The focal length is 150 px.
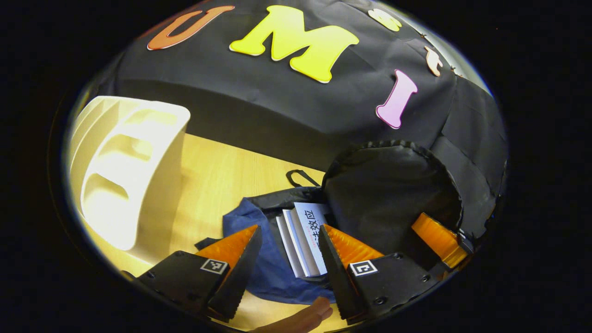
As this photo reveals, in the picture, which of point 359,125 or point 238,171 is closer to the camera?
point 238,171

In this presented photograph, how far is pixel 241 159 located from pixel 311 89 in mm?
329

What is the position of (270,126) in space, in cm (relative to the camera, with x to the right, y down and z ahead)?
(-7.8, -14.9, 44.2)

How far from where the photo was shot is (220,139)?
0.430 m

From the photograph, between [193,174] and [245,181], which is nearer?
[193,174]

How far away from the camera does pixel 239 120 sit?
0.405 meters

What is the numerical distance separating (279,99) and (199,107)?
0.248 metres

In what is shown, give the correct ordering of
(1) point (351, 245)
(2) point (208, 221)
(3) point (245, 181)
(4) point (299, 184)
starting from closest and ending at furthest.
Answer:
(1) point (351, 245) < (2) point (208, 221) < (3) point (245, 181) < (4) point (299, 184)

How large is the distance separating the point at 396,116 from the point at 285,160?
0.502 metres

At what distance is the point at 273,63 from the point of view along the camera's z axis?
0.315 metres

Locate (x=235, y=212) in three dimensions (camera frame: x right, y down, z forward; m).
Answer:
(-0.102, 0.085, 0.228)

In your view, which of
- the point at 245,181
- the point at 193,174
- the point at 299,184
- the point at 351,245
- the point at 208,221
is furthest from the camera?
the point at 299,184

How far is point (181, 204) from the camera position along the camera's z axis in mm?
214

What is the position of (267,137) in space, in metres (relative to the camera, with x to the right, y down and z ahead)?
(-0.090, -0.115, 0.466)

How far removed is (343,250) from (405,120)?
636 millimetres

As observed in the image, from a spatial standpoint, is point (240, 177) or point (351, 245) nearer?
point (351, 245)

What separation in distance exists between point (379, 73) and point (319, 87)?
0.256 metres

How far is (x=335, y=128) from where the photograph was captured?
0.484 metres

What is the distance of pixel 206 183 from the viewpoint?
0.952ft

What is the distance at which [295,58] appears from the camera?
1.039ft

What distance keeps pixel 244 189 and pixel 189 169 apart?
0.155 metres

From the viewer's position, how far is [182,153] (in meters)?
0.311

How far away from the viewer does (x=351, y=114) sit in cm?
45.9
